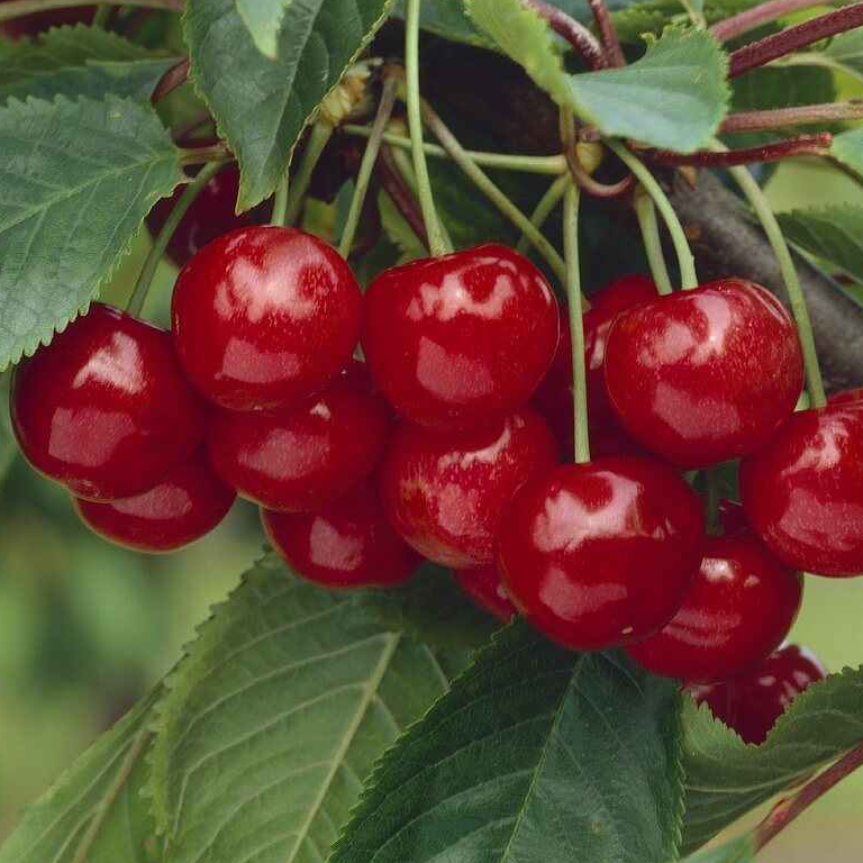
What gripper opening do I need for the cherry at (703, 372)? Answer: 2.4 cm
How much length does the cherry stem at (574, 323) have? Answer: 3.5 cm
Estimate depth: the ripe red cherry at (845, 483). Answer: 23.1 cm
